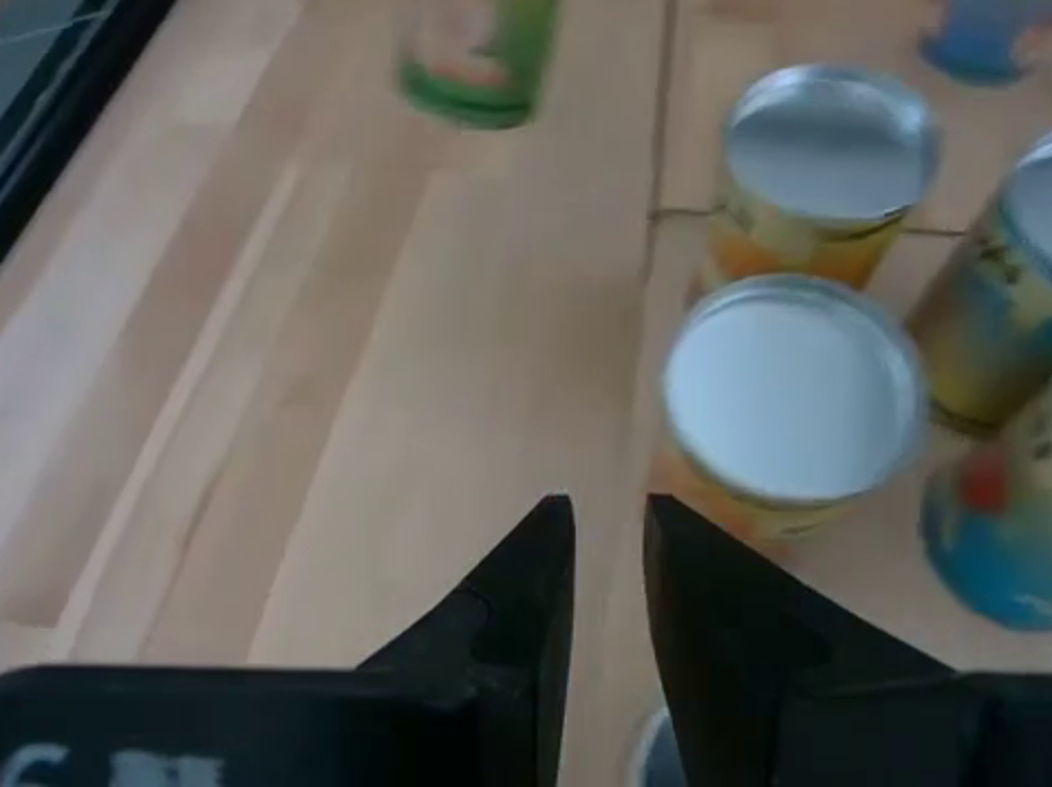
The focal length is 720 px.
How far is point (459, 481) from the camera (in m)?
0.337
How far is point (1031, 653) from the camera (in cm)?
25.1
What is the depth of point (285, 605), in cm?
31.6
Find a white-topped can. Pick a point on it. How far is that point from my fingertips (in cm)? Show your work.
Where the fingertips would meet: at (604, 521), depth ≈ 11.0 cm
White-topped can: at (792, 386), depth ≈ 19.2 cm
Forward = object depth - fingertip depth = 19.2 - 11.0 = 8.2 cm
Right of the fingertips ≈ 5.9 cm
Down from the fingertips ≈ -2.2 cm
Total distance = √(forward² + right² + down²) = √(8.2² + 5.9² + (-2.2)²) = 10.3 cm
